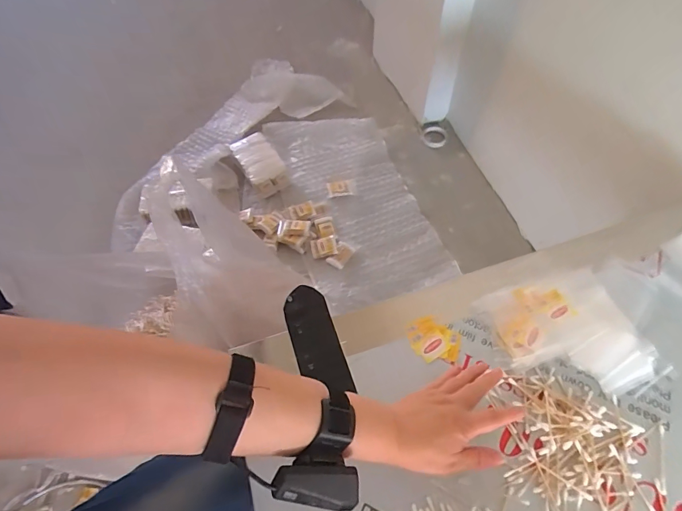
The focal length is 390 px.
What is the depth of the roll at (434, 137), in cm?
133.3
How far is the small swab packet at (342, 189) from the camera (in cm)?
122.2
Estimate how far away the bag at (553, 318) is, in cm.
51.0
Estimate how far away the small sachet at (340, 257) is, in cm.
111.1
